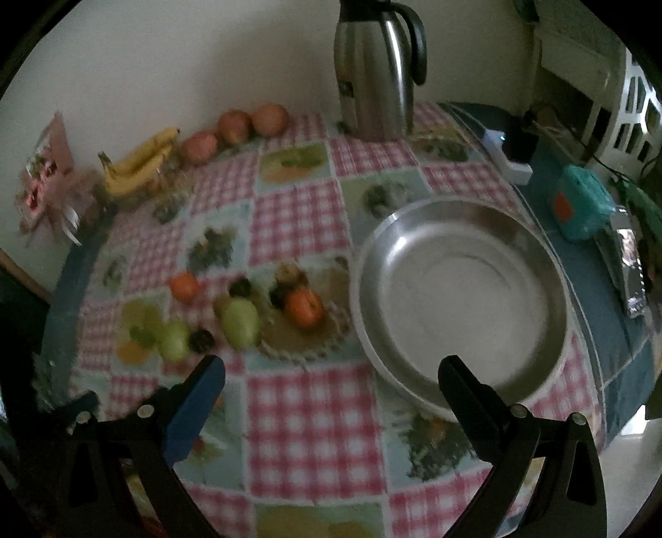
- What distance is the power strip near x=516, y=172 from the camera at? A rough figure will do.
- 0.28 metres.
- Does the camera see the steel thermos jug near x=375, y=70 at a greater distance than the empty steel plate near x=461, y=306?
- Yes.
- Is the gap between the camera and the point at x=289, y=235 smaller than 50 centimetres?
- Yes.
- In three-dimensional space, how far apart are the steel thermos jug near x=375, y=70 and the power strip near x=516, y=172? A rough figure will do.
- 0.26 metres.
